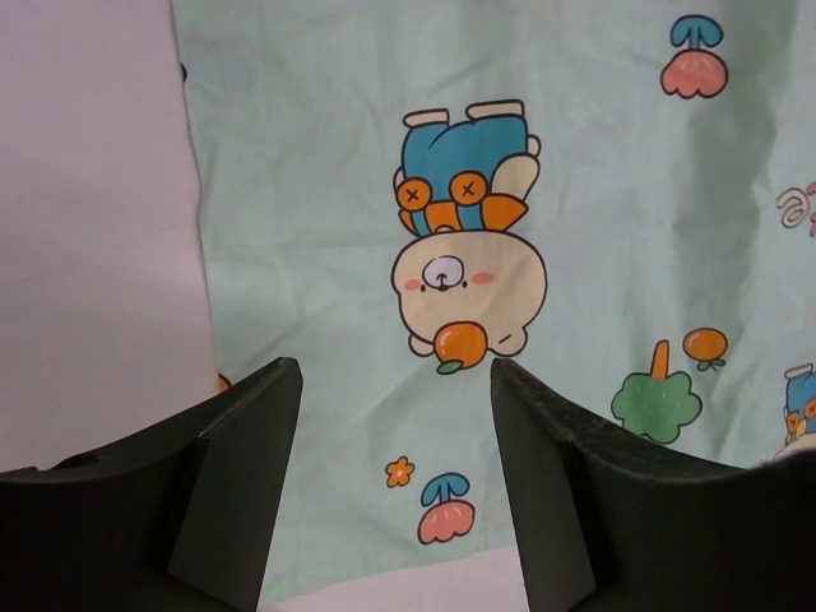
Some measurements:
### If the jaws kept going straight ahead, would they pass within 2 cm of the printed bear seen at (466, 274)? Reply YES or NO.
NO.

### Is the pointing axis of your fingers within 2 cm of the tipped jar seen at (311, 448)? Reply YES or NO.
No tipped jar in this image.

